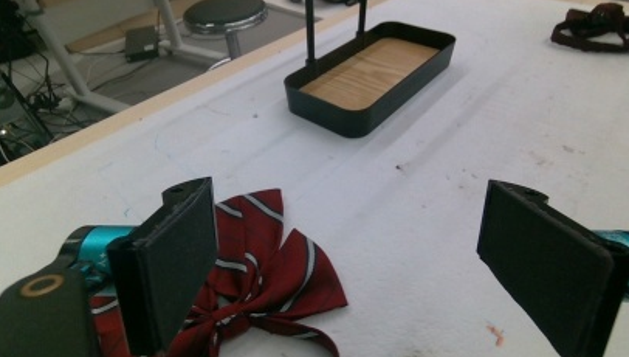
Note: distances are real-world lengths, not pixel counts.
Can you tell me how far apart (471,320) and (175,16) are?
282.3 centimetres

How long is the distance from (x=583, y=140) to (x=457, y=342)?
22.7 centimetres

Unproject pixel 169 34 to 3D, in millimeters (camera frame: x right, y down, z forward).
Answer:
(-820, -812, 1899)

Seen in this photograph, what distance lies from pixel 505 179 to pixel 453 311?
125 mm

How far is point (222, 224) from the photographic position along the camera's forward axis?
0.792ft

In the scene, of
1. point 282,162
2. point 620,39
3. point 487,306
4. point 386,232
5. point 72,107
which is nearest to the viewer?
point 487,306

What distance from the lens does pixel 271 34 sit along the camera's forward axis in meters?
2.156

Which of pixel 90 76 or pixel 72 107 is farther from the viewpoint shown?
pixel 90 76

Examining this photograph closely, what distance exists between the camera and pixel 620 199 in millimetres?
242

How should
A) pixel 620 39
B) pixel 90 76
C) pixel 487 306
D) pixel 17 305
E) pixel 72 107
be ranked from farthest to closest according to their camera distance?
pixel 90 76, pixel 72 107, pixel 620 39, pixel 487 306, pixel 17 305

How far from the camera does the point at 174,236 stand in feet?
0.238

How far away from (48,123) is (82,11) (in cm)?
52.4

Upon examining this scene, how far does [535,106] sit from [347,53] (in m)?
0.205

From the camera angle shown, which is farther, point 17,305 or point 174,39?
point 174,39

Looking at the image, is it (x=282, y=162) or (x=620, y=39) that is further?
(x=620, y=39)

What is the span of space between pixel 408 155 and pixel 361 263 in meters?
0.114

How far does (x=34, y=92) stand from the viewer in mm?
1663

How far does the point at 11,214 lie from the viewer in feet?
0.872

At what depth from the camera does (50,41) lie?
1415 millimetres

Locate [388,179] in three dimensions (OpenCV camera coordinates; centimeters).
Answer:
(5.9, 0.1, 27.0)

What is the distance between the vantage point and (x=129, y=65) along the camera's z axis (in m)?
1.963

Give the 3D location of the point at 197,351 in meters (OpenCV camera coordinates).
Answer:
(-0.062, 0.091, 0.177)

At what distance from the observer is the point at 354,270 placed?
0.214 metres
